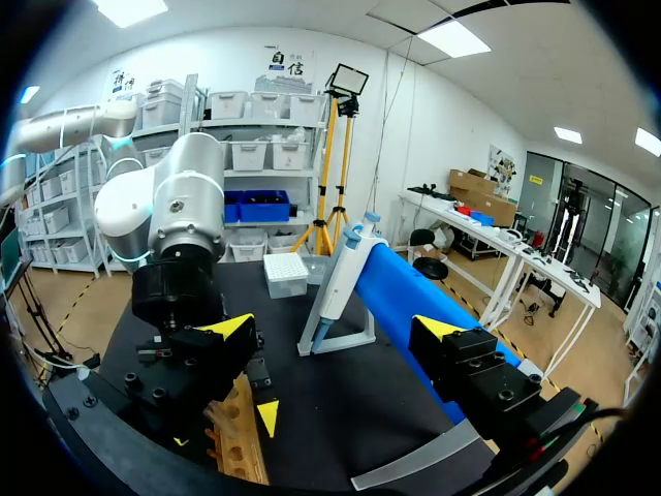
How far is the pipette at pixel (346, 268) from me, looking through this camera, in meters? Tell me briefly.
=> That's 0.25 m.
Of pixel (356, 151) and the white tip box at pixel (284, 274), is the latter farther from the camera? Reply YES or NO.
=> NO
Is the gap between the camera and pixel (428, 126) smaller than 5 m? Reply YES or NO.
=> YES
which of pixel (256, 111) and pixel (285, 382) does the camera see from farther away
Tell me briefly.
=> The more distant is pixel (256, 111).
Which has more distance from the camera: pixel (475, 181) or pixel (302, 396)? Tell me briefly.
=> Pixel (475, 181) is the more distant one.
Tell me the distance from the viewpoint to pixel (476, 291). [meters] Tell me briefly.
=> It's 1.99 m away.
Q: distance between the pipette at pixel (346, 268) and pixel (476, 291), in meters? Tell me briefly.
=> About 2.39 m, straight-line.
